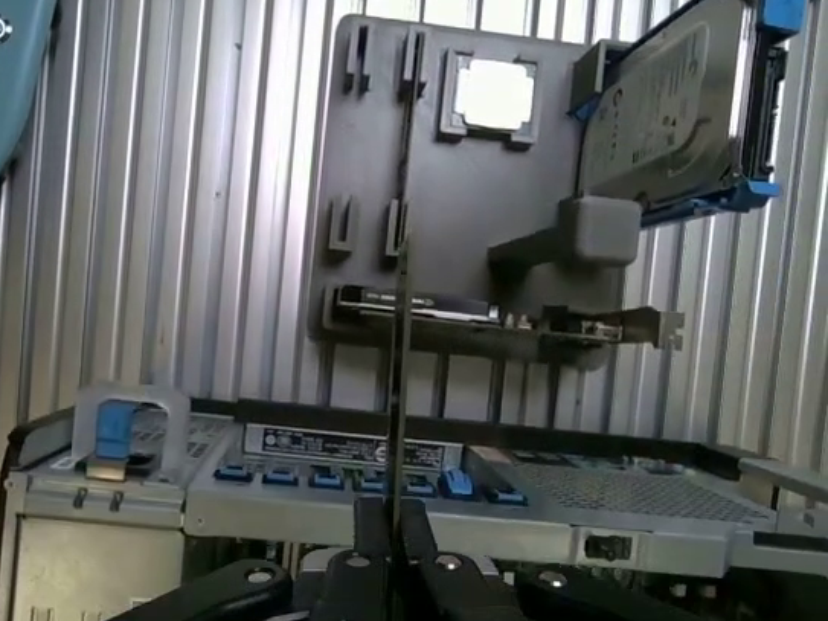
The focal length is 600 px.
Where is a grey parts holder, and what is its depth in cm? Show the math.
Position in the image: (453, 141)
Edge pixels: (463, 351), (496, 35)
Apparent size = √((496 − 463)² + (351 − 35)²) = 318 px
Actual size ≈ 21.2 cm
Depth = focal length × actual size ÷ apparent size = 600 × 21.2 ÷ 318 = 40.0 cm
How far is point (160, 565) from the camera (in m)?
0.242
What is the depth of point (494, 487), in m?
0.278
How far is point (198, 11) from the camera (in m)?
0.398
